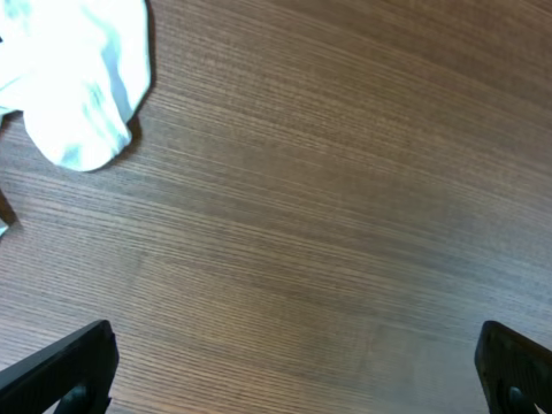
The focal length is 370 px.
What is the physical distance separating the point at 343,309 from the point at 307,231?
0.199ft

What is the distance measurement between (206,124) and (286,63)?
6.5 cm

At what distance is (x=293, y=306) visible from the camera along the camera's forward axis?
252 millimetres

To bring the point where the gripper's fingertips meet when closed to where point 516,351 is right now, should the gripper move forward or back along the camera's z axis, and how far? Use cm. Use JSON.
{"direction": "back", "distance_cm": 2.0}

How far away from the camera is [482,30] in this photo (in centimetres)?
25.2

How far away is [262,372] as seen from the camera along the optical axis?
253 millimetres

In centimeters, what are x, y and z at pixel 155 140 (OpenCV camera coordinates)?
(-7.4, -4.1, 23.8)

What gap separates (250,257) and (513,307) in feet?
0.662

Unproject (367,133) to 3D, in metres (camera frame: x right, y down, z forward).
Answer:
(0.062, -0.049, 0.250)

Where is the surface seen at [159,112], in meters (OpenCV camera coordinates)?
(-0.072, -0.059, 0.237)

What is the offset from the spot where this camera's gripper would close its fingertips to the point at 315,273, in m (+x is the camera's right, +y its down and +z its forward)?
(0.022, 0.011, 0.157)

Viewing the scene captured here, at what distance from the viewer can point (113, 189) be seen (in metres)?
0.237

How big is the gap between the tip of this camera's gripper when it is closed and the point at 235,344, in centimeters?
16.9

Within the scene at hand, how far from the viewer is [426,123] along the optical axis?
0.830 ft

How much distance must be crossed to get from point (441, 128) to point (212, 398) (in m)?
0.242

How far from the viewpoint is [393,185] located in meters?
0.254

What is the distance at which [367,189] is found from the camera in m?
0.252

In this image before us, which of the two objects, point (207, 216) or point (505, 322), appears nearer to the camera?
point (207, 216)

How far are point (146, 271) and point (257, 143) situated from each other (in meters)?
0.108

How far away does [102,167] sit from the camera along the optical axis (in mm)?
236

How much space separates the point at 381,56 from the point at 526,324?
227 mm

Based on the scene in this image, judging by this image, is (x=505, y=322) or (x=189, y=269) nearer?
(x=189, y=269)

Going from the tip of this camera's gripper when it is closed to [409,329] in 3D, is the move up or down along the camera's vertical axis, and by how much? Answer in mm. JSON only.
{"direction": "down", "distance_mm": 54}

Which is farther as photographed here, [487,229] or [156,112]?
[487,229]

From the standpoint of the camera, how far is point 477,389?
270 millimetres
